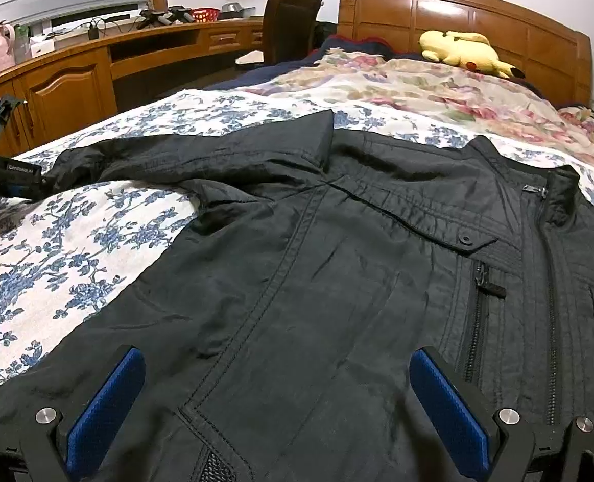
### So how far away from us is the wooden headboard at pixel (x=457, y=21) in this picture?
about 1245 mm

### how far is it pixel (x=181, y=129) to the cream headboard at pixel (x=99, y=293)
This photo doesn't show any cream headboard.

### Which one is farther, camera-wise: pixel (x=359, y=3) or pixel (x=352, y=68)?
pixel (x=359, y=3)

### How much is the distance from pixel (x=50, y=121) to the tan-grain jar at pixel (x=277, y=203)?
This photo doesn't show any tan-grain jar.

